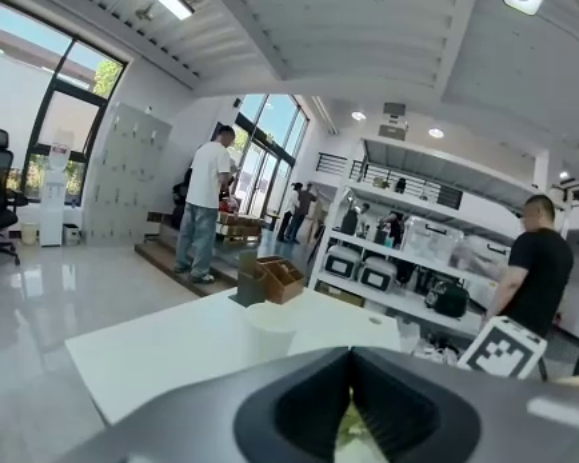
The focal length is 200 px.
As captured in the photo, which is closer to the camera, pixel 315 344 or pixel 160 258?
pixel 315 344

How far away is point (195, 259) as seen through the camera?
2205mm

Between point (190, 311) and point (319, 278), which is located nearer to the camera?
point (190, 311)

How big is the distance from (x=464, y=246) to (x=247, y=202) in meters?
4.93

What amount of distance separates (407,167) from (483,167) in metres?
0.73

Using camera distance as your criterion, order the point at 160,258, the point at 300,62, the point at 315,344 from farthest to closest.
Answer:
the point at 160,258 > the point at 300,62 > the point at 315,344

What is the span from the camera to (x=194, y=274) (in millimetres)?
2186

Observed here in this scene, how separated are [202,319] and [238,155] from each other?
4.71 metres

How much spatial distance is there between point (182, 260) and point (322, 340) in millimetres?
2270

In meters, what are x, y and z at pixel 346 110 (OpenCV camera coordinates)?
(1.691, -4.104, 6.041)

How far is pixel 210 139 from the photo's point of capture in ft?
12.32

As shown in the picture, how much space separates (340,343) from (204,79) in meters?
4.14

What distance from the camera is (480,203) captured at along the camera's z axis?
14.258 feet

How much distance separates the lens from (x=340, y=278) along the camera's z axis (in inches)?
60.63

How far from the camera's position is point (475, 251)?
1.07 meters

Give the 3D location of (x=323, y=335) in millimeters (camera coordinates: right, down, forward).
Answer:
(87, 298, 527)

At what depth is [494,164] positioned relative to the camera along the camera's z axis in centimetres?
387.9

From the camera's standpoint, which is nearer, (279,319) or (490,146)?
(279,319)

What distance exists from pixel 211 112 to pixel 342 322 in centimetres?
423.4

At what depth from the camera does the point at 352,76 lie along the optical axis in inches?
76.11

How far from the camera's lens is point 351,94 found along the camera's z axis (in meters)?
1.96

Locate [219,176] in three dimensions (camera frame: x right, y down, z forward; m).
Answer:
(-0.736, -0.564, 2.114)

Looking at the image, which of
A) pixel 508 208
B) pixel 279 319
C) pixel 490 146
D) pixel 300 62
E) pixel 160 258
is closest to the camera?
pixel 279 319
